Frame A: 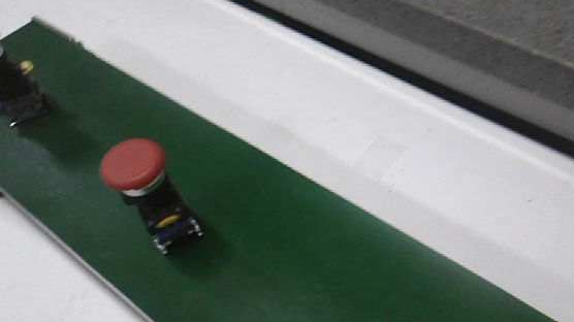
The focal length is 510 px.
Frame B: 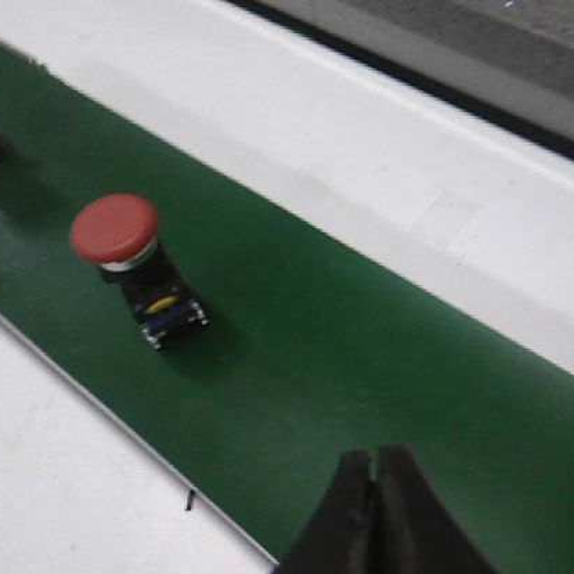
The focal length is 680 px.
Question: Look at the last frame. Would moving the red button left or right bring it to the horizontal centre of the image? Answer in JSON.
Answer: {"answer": "right"}

